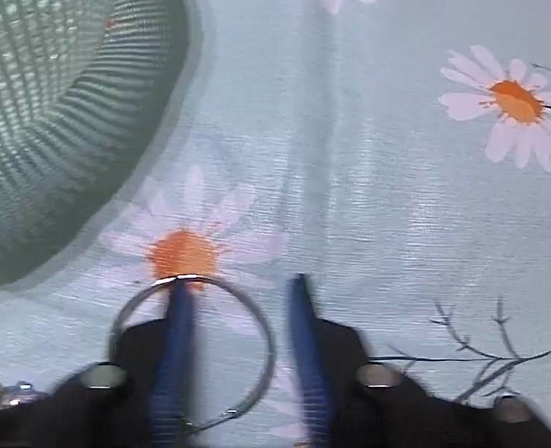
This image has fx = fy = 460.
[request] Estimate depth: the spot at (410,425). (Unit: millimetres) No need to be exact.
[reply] about 72 mm
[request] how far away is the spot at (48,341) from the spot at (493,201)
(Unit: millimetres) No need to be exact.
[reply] about 137 mm
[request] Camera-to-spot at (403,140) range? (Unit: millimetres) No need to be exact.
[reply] about 142 mm
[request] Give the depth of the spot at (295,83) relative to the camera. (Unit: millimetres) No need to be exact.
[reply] about 152 mm
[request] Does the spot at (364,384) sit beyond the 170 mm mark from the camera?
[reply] no
